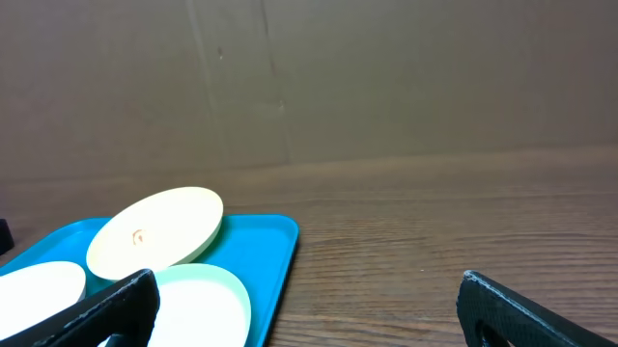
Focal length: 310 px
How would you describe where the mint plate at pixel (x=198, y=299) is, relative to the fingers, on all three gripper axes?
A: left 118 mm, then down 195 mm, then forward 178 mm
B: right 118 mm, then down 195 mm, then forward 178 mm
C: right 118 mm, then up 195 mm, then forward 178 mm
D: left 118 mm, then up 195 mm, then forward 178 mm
A: left 118 mm, then down 195 mm, then forward 178 mm
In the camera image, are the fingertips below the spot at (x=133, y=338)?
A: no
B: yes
A: no
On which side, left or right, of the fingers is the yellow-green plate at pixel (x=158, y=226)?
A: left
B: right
A: left
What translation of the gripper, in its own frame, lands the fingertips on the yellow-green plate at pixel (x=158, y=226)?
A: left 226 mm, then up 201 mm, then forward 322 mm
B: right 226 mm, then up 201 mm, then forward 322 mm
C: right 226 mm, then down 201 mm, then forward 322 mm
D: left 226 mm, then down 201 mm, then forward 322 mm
D: left 226 mm, then down 201 mm, then forward 322 mm
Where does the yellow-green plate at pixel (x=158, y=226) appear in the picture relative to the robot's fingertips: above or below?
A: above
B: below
A: above
